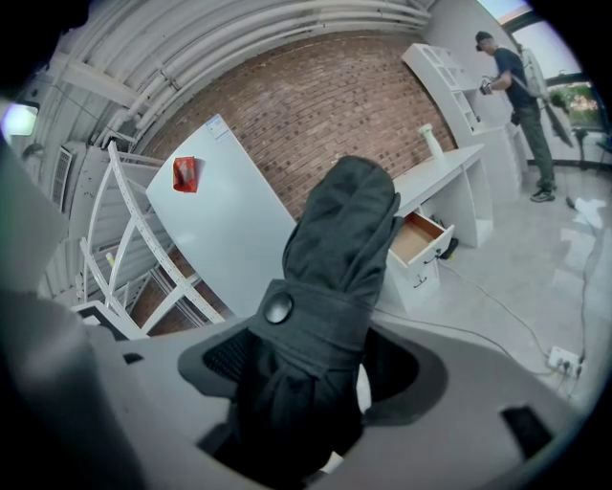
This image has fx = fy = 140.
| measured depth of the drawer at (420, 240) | 687 millimeters |
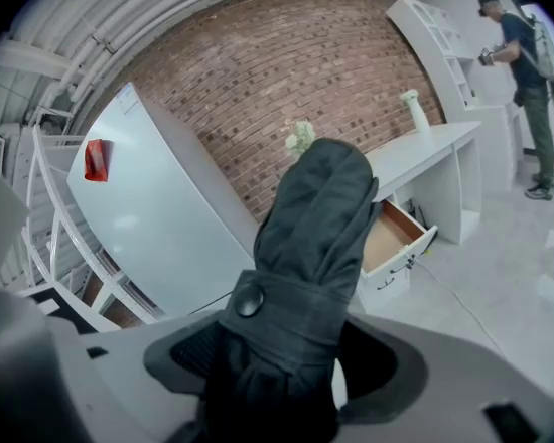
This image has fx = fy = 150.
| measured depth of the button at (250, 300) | 80 millimeters |
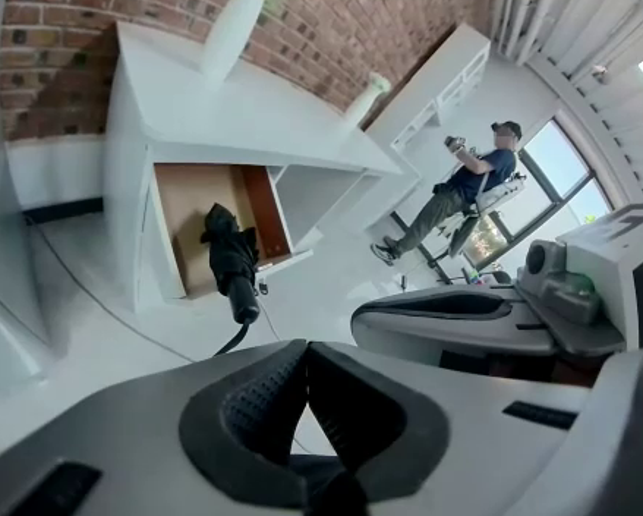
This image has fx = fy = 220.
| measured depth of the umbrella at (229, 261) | 308 millimeters |
